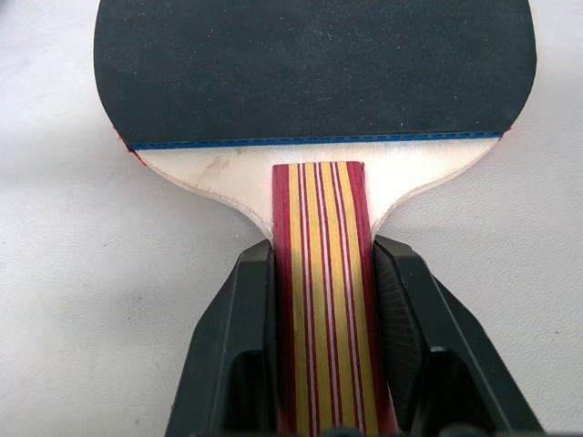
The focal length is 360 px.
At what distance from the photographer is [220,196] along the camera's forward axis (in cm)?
9.9

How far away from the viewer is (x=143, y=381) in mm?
97

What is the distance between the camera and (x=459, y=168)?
0.103 metres

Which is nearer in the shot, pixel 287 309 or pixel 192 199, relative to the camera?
pixel 287 309

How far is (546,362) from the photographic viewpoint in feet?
0.313

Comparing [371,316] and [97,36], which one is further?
[97,36]

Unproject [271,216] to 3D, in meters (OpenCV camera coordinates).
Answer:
(-0.004, 0.000, 0.095)

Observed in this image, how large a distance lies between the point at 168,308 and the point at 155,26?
0.302 feet

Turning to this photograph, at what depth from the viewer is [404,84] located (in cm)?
11.2

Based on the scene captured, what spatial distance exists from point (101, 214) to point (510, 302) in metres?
0.130

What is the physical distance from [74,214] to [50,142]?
33 mm

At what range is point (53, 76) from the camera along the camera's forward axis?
0.143m

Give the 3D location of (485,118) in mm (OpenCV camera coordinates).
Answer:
(61, -30, 108)

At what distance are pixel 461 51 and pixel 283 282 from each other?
0.096m

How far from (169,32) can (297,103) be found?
0.050 meters

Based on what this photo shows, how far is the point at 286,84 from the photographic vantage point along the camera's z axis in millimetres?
112

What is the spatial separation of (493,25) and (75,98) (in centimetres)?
15.5

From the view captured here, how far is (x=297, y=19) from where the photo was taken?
0.119 meters

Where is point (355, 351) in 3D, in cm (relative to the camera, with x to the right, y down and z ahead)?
(1.5, 2.9, 7.8)

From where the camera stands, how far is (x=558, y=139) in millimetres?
125
